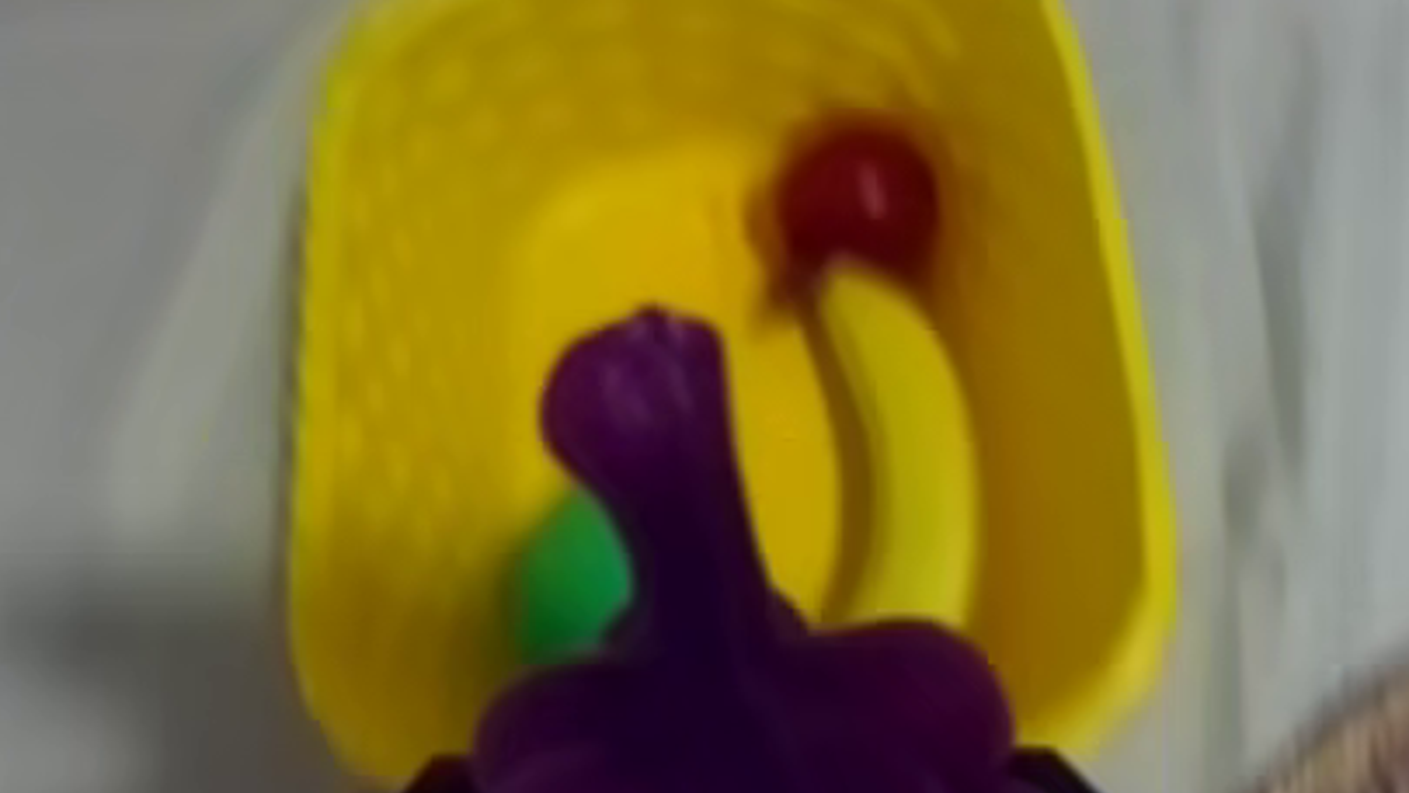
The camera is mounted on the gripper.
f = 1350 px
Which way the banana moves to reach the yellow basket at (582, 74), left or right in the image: left.
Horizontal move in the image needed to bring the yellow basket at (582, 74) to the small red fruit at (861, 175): right.
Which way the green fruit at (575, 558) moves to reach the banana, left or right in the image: right.
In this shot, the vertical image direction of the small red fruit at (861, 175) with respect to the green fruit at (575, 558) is up.
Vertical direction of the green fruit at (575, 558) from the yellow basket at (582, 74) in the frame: down
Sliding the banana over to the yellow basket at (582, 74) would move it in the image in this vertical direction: up.
